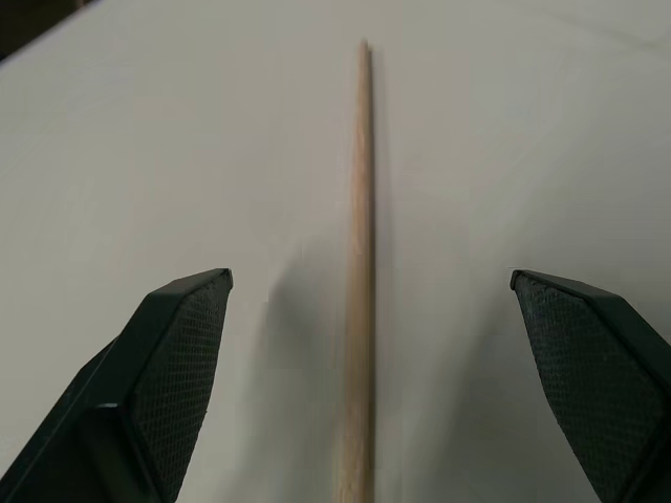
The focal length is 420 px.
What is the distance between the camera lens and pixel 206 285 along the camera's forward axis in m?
0.085

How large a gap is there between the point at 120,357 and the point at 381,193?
0.329 feet

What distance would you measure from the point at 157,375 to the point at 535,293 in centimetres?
7.8

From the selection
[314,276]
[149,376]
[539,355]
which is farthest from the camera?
[314,276]

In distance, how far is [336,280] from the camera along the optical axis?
126 millimetres

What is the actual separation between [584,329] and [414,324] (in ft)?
0.162

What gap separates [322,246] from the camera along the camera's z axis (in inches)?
5.23

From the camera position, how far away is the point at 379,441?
4.03 inches

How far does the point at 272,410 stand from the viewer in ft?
0.352

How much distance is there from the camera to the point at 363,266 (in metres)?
0.126

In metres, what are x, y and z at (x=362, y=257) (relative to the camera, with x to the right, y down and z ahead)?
(0.008, 0.001, 0.127)

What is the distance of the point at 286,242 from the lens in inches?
5.31

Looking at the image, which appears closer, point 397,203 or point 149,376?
point 149,376

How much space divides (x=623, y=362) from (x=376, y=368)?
0.197 ft

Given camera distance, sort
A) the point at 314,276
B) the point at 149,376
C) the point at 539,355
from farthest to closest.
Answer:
the point at 314,276 → the point at 539,355 → the point at 149,376

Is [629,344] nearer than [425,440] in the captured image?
Yes

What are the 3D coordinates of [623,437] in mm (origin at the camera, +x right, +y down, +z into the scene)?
(44, 28, 63)

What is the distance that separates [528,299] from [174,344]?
2.99 inches

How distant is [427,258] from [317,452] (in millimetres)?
63

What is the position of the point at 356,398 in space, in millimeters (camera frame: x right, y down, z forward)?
(6, 38, 107)

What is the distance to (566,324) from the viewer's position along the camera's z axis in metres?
0.079

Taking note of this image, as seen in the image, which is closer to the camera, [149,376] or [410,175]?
[149,376]

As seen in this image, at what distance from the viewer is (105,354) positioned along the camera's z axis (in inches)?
2.51
